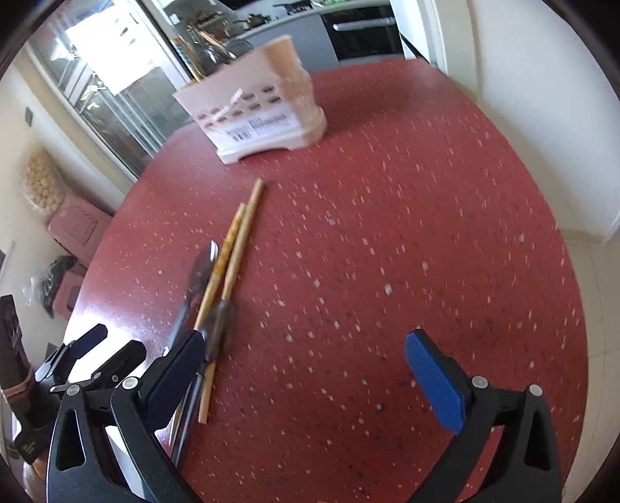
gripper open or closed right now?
open

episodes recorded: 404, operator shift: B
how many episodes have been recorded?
404 episodes have been recorded.

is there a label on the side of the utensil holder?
Yes, there's a white label on its side.

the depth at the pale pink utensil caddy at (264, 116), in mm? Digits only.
228

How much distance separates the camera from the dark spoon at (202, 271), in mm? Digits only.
198

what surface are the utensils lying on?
a speckled dark red tabletop

